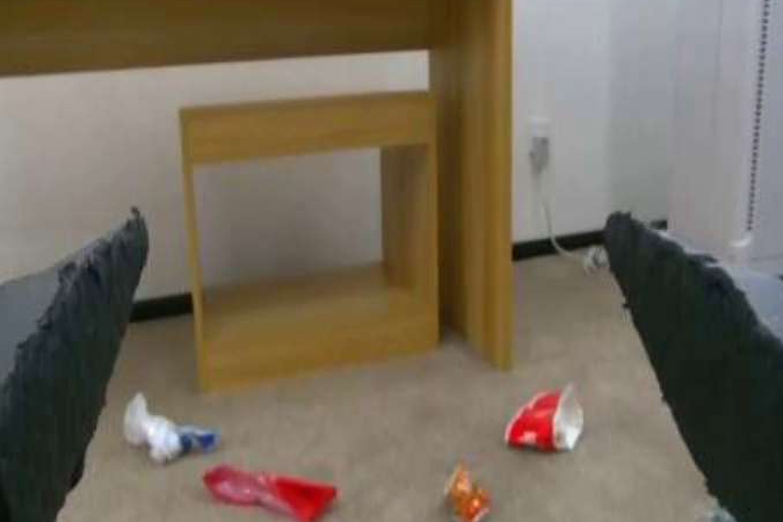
[request] Do you know how wide the red wrapper near x=548, y=422 is?
[reply] 12.3 cm
